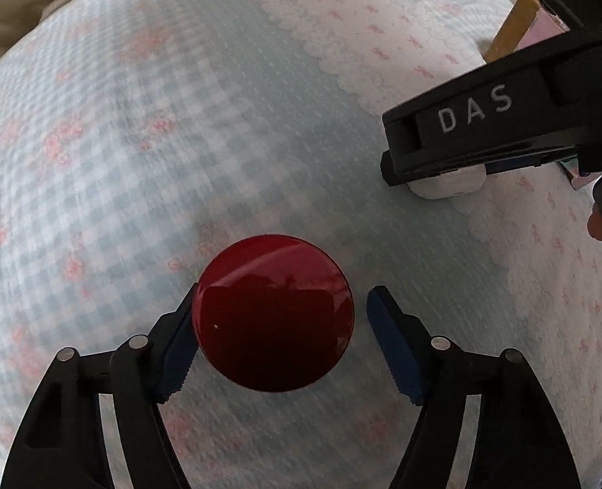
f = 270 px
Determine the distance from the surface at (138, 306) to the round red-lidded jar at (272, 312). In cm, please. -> Approx. 6.9 cm
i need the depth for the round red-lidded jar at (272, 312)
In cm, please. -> Approx. 8.5 cm
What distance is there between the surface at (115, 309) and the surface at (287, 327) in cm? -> Approx. 8.6 cm
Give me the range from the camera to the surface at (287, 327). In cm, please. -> Approx. 8.5 cm
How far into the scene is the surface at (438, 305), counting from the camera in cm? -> Approx. 12.3 cm
